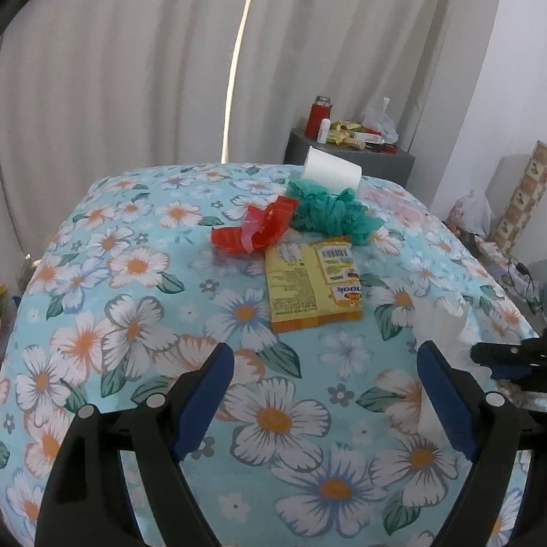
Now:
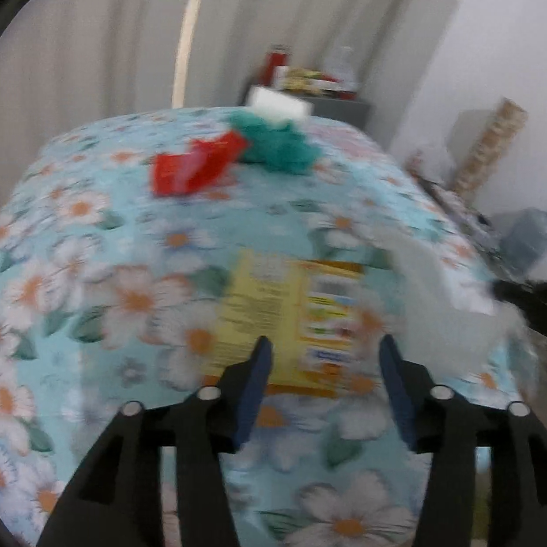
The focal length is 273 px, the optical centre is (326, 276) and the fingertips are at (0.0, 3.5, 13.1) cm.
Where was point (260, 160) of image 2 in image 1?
[320, 229]
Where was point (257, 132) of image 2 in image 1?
[317, 200]
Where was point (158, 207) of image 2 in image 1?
[220, 275]
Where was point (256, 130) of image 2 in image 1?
[316, 198]
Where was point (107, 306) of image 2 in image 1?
[173, 377]
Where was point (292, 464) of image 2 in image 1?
[356, 529]
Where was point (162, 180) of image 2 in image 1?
[223, 247]
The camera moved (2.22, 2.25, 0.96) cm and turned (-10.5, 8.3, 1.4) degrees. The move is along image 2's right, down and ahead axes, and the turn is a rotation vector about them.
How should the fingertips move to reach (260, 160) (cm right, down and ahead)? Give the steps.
Same point in image 1: (320, 229)
Lens distortion: too large to triangulate
Depth by eye ≈ 28.7 cm
Right of the camera ≈ -7.6 cm
Down from the camera ≈ -13.4 cm
Offset = (right, down, depth) - fingertips = (-7.6, -13.4, 28.7) - (0.0, 3.5, 13.1) = (-7.6, -16.9, 15.6) cm
Between the fingers? no
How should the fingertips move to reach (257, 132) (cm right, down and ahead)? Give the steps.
Same point in image 1: (317, 200)
Lens distortion: too large to triangulate
Depth by eye ≈ 26.9 cm
Right of the camera ≈ -7.8 cm
Down from the camera ≈ -16.3 cm
Offset = (right, down, depth) - fingertips = (-7.8, -16.3, 26.9) - (0.0, 3.5, 13.1) = (-7.8, -19.8, 13.8) cm
Between the fingers? no
